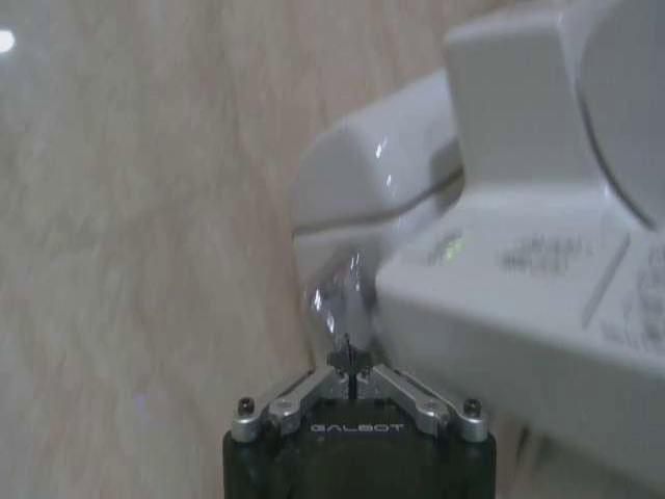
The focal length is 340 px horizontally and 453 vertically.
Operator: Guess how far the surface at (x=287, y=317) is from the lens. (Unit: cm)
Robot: About 33.6 centimeters.
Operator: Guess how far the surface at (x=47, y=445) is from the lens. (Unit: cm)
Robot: About 22.8 centimeters.
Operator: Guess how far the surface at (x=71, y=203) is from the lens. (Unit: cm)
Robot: About 25.2 centimeters.
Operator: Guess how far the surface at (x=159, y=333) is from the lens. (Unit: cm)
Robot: About 27.4 centimeters.
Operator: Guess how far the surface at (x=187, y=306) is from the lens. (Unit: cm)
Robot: About 28.9 centimeters.
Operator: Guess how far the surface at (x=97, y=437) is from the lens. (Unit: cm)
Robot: About 24.3 centimeters.
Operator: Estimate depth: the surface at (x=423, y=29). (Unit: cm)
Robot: About 50.9 centimeters.
